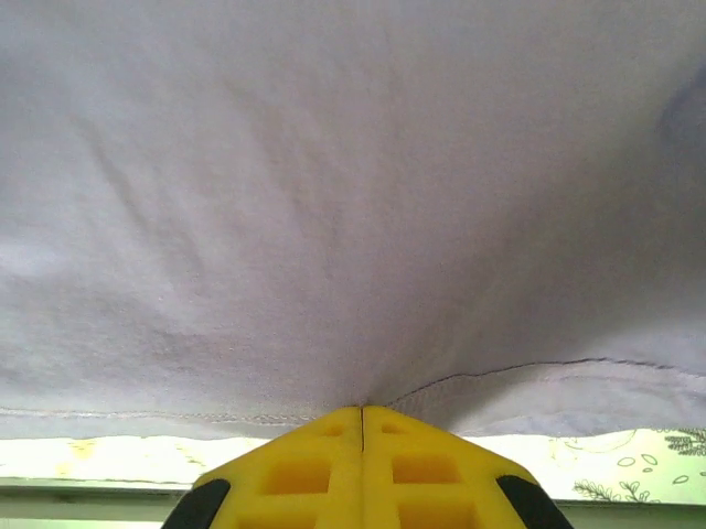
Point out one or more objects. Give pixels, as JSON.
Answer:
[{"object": "t-shirt", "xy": [353, 198]}]

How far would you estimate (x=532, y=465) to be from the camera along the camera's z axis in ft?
0.573

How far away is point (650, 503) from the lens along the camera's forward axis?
0.171m

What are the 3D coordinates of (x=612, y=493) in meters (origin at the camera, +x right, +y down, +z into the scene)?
(0.104, 0.093, 0.172)

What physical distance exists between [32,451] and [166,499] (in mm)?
70

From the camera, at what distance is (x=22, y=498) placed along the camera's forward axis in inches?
8.08

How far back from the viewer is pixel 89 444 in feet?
0.653

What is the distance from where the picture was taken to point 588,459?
17.2 centimetres

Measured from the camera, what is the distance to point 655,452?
0.168m

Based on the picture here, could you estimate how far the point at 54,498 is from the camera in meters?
0.204

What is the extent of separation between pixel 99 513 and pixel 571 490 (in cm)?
21.0

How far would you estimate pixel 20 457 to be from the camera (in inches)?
8.04

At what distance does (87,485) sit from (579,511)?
22.1 cm

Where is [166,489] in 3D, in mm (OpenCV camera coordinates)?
(-88, 104, 197)
